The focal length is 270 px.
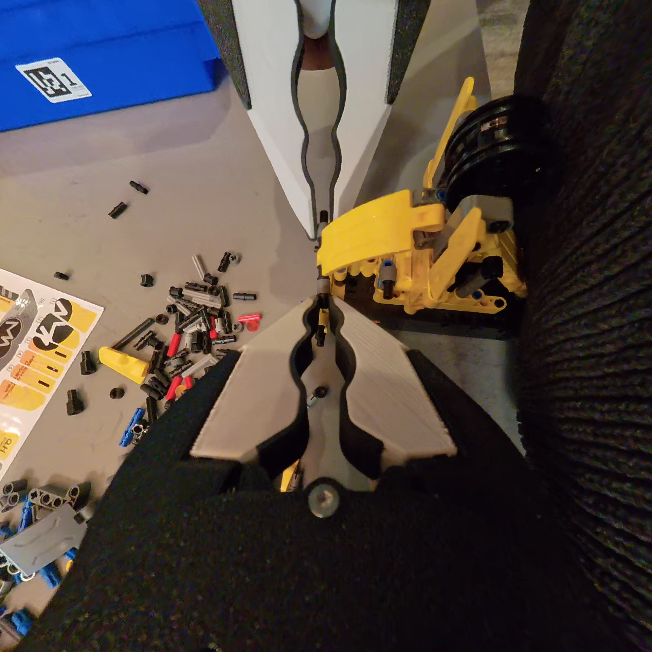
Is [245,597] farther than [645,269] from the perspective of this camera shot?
No

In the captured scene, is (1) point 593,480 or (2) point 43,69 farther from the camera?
(2) point 43,69

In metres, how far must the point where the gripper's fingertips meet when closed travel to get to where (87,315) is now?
0.189

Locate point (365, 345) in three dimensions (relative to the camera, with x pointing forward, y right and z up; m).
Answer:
(0.098, 0.014, -0.007)

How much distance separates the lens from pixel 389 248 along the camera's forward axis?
0.351 ft

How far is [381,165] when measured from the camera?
8.85 inches

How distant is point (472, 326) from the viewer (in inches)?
6.27

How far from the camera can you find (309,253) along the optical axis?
0.681 ft

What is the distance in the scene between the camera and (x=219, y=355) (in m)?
0.187

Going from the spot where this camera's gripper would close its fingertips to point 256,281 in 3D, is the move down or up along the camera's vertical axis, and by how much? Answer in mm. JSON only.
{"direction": "up", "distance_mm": 19}

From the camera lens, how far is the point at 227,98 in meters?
0.263

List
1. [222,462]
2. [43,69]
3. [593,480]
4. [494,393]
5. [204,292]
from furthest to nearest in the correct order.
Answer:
1. [43,69]
2. [204,292]
3. [494,393]
4. [593,480]
5. [222,462]

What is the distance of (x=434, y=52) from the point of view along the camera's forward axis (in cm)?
25.7

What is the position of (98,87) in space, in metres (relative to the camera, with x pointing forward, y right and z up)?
(0.249, -0.207, 0.218)

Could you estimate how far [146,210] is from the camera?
0.763 feet

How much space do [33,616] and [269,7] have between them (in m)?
0.324

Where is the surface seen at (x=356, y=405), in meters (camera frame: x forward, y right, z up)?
(0.076, 0.008, -0.022)

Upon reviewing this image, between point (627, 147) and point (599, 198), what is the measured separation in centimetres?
1.4

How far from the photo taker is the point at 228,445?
0.215 feet

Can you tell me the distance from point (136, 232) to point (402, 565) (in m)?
0.275

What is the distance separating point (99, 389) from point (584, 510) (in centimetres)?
26.6

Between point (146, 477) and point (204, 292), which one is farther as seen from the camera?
point (204, 292)

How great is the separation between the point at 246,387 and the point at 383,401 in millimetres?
40

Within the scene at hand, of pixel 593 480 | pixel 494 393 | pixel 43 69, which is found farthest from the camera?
pixel 43 69

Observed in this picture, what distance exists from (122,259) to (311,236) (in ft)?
0.552

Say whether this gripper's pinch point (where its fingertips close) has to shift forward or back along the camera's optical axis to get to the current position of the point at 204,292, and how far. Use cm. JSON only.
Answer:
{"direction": "forward", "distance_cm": 5.0}

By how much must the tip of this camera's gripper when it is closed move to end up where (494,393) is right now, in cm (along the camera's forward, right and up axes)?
(1.5, 10.3, -5.6)
